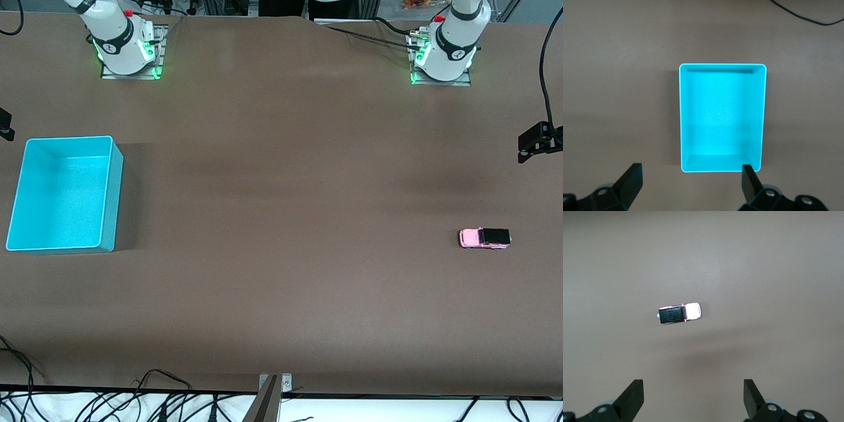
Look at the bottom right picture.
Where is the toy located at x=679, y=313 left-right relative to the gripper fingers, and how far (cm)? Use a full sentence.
The TCP must translate sideways to align with the toy located at x=679, y=313, by 6.5 cm to the left.

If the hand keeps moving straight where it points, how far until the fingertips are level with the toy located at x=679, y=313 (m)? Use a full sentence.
Looking down the gripper's axis, the fingertips are behind the toy located at x=679, y=313 by 0.346 m.

